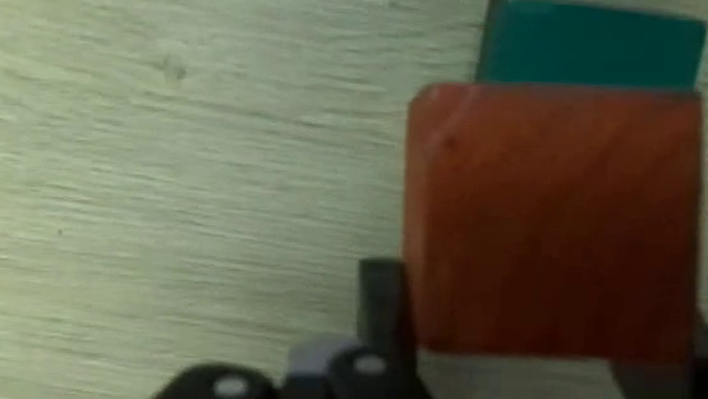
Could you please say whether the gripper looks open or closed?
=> The gripper looks partly open, with its fingers apart on either side of the red block.
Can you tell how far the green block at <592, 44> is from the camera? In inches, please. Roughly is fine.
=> 9 inches
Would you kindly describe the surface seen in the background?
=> It is a pale, flat surface with a wood-grain look.
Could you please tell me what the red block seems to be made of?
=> Painted or stained wood, it seems
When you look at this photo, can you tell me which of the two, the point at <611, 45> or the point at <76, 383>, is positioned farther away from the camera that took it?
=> the point at <76, 383>
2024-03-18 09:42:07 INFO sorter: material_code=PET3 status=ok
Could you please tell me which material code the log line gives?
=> PET3
